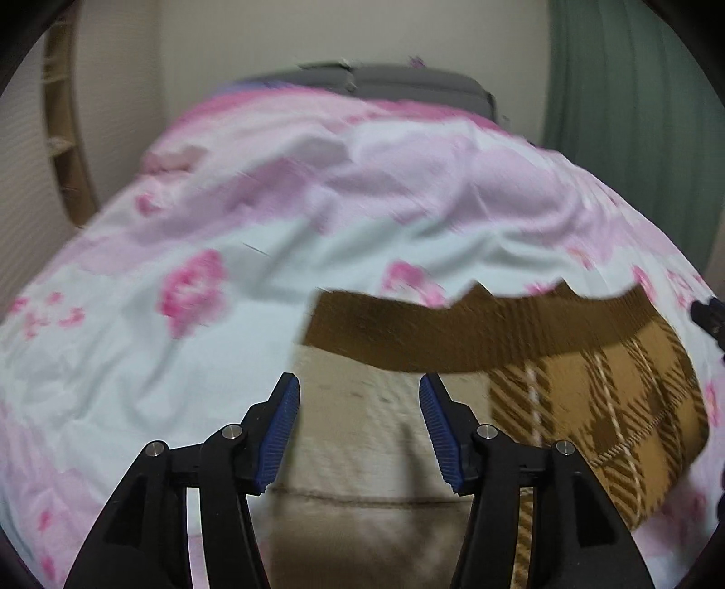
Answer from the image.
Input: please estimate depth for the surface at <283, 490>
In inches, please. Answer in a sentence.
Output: In camera coordinates, the surface at <283, 490> has a depth of 4.8 in.
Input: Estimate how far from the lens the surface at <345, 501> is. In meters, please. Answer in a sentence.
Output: From where the picture was taken, the surface at <345, 501> is about 0.121 m away.
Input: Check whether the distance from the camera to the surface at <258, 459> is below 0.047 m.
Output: No
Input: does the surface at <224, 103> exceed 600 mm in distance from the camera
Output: Yes
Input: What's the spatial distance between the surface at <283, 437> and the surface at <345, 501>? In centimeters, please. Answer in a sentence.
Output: The distance of the surface at <283, 437> from the surface at <345, 501> is about 6.5 cm.
